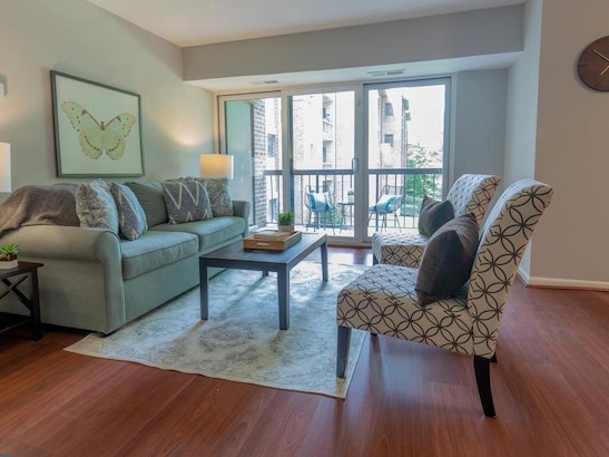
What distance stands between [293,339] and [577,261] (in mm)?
2552

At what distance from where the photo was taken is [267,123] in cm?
562

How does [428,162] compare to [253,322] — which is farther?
[428,162]

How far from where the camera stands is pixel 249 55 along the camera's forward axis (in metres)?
4.58

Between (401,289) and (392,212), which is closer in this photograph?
(401,289)

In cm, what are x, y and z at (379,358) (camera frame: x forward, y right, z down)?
(219, 40, 70)

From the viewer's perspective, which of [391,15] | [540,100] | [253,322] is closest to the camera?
[253,322]

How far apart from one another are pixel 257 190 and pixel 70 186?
10.4 ft

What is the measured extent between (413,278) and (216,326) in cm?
129

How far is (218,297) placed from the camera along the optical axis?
10.3ft

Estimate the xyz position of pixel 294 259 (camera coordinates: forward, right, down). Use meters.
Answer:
(2.69, -0.07, 0.21)

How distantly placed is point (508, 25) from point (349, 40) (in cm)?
149

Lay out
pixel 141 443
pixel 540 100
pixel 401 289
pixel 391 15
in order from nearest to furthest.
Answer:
pixel 141 443, pixel 401 289, pixel 540 100, pixel 391 15

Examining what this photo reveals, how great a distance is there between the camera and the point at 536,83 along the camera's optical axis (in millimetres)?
3435

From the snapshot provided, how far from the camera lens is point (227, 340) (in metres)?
2.36

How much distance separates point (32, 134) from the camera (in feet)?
9.76

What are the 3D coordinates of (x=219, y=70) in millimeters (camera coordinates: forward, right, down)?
(4705, -998, -1848)

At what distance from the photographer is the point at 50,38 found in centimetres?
310

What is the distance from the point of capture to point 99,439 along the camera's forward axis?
4.87ft

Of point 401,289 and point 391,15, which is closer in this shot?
point 401,289

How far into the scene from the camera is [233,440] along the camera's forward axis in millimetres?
1498

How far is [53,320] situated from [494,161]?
4.48 metres

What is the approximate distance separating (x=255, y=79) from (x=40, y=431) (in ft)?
13.7
